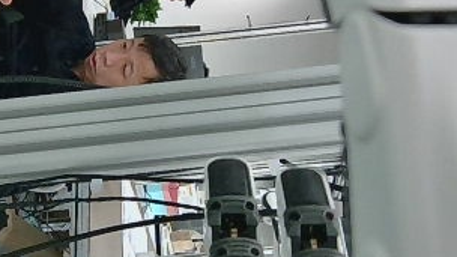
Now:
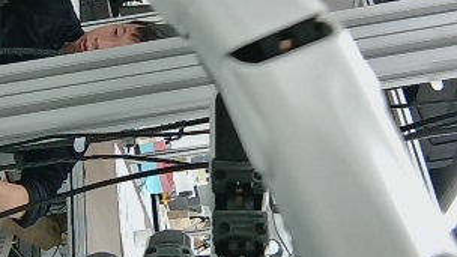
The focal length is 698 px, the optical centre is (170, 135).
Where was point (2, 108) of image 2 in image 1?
[16, 144]
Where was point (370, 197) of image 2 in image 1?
moved
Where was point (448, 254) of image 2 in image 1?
on the gripper
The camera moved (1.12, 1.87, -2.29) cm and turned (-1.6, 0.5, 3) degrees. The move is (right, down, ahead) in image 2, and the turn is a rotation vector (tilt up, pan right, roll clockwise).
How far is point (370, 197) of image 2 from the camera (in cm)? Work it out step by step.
In image 1: it moved, so can't triangulate
Depth ≈ 7.8 cm
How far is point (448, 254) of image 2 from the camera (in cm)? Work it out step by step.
In image 1: it moves with the camera, so can't triangulate
Depth ≈ 7.4 cm
